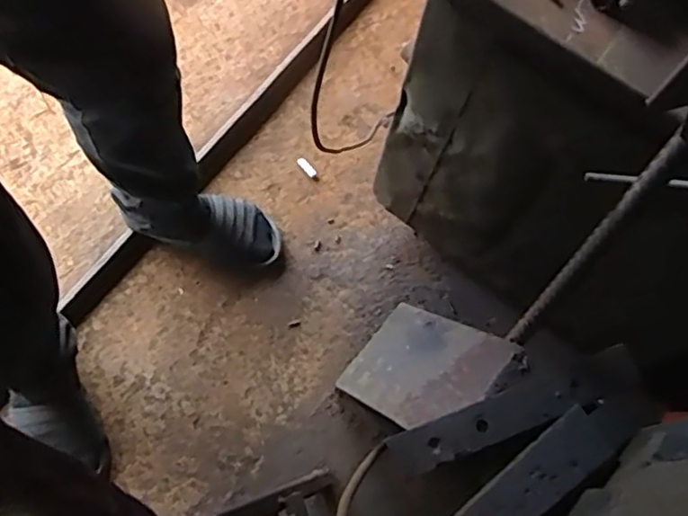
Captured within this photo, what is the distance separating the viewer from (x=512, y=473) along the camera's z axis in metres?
0.671

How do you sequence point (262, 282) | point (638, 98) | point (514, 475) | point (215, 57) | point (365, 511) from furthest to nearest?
1. point (215, 57)
2. point (262, 282)
3. point (365, 511)
4. point (514, 475)
5. point (638, 98)

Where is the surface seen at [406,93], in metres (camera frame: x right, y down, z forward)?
(0.075, -0.196, 0.763)

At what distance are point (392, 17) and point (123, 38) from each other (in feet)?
2.345

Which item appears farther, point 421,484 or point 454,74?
point 421,484

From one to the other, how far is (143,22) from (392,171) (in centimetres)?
40.6

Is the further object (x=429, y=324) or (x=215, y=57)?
(x=215, y=57)

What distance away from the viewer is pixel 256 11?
3.984 ft

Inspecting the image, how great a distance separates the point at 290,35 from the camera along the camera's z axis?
120.6 cm

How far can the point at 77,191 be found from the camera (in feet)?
3.520

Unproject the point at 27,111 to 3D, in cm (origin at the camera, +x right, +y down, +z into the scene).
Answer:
(-56.0, -26.0, 113.5)

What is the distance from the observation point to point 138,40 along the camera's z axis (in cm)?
61.2

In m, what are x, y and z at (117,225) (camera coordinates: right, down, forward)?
(-0.373, -0.054, 1.057)

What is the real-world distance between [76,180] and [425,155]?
61.6 cm

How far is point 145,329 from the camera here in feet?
3.179

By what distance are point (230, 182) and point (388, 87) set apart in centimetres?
33.2

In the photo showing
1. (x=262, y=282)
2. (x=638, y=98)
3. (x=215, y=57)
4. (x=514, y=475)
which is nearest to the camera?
(x=638, y=98)

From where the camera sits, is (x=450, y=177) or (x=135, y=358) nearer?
(x=450, y=177)

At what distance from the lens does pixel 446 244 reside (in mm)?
975

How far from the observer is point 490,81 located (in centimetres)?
64.9

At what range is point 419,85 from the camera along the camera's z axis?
0.728 metres

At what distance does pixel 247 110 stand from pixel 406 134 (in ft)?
1.390

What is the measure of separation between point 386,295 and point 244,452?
0.318 m
